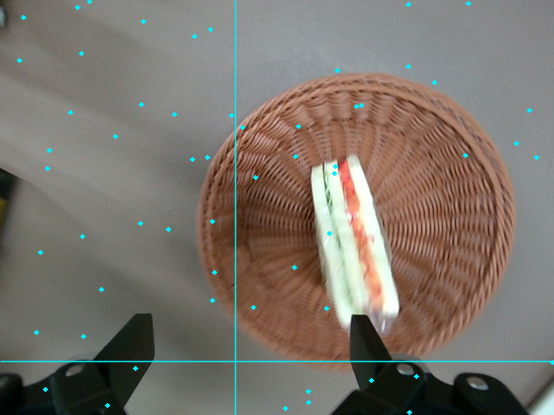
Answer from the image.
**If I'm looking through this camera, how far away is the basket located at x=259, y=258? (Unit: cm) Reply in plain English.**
The basket located at x=259, y=258 sits about 37.1 cm away.

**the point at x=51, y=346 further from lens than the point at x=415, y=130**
yes

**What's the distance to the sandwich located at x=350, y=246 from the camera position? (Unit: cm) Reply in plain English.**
27.6 cm from the camera.

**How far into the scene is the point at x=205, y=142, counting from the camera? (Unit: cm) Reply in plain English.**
That's 35.7 cm.

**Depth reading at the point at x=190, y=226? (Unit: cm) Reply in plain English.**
Its depth is about 38.0 cm.

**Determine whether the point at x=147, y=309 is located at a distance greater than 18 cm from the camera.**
yes

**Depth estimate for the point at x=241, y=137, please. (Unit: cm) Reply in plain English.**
30.0 cm from the camera.

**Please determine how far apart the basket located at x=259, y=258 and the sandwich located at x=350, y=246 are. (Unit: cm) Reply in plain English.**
I get 12.7 cm.

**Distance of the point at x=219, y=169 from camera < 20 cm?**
no

